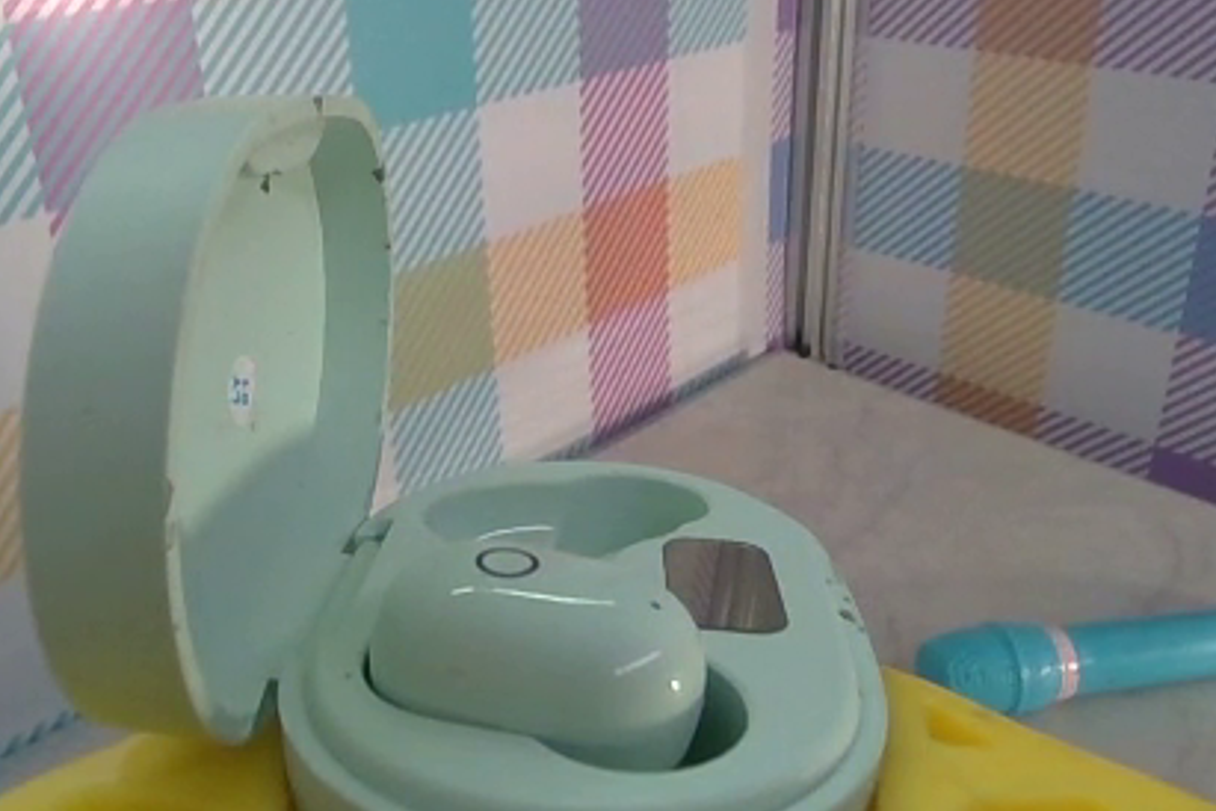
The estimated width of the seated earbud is 12mm.
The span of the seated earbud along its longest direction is 20mm.
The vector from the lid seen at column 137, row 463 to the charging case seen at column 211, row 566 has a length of 26mm.
